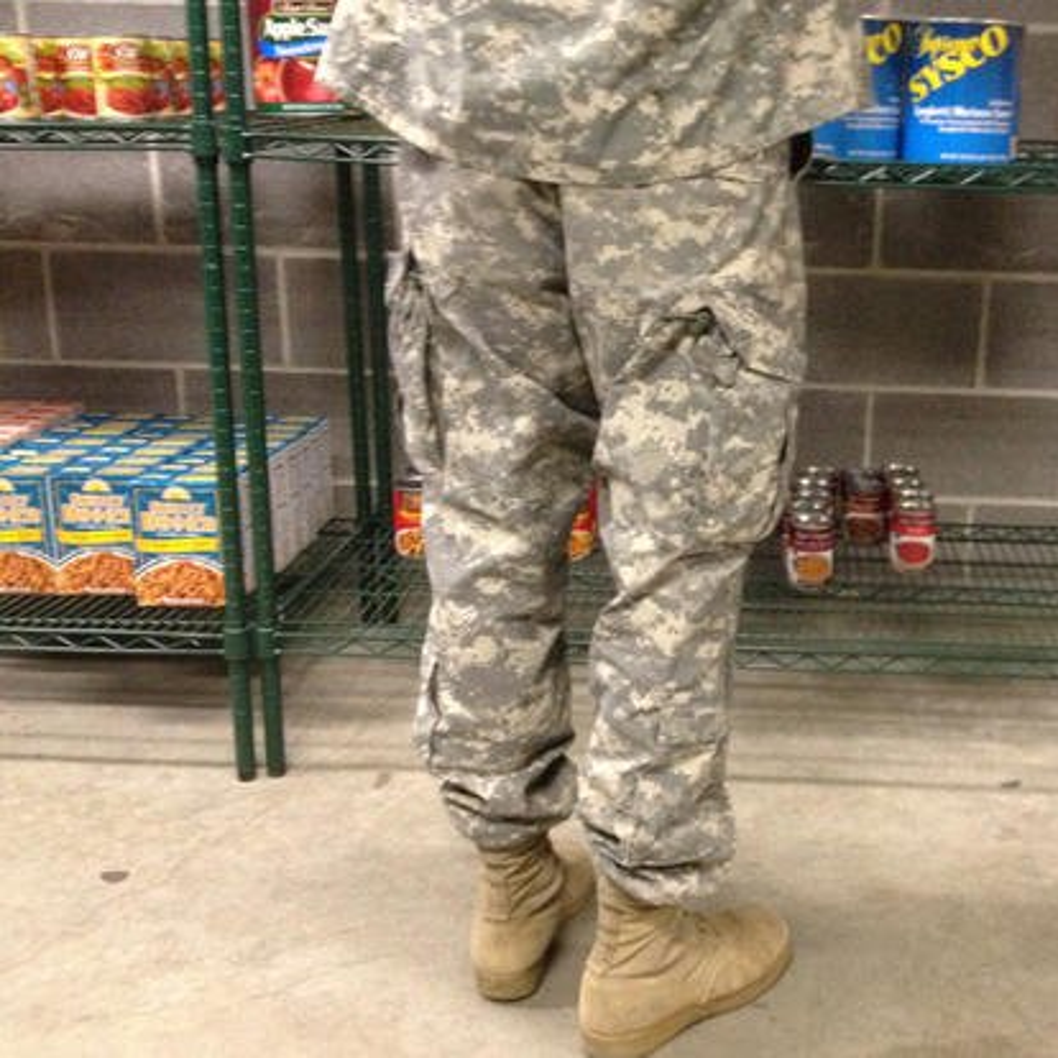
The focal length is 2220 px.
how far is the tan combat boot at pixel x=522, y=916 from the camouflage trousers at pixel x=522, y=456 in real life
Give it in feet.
About 1.7 feet.

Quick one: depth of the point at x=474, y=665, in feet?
About 7.3 feet.

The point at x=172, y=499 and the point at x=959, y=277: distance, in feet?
About 3.8 feet.

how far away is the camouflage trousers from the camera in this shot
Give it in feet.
About 7.1 feet.

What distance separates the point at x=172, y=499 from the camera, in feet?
About 9.4 feet.

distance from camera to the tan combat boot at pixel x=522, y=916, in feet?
About 7.8 feet.

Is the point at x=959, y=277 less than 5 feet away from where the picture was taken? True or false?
False.

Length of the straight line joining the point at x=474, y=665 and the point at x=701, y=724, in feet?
About 0.8 feet.

